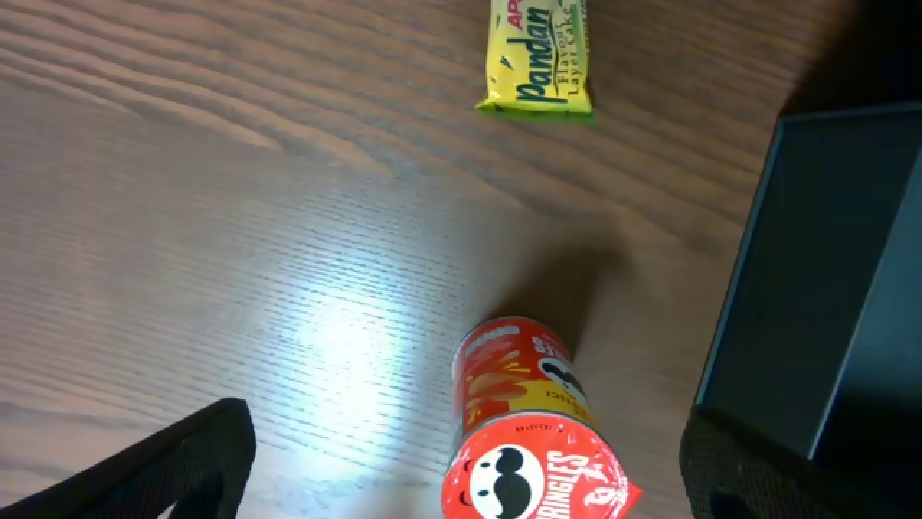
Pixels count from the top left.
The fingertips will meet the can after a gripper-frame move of 2.8 cm right, 7.7 cm down and 5.4 cm forward.
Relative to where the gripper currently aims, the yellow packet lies 3.4 cm right and 7.2 cm up.
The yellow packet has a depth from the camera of 20.8 cm.
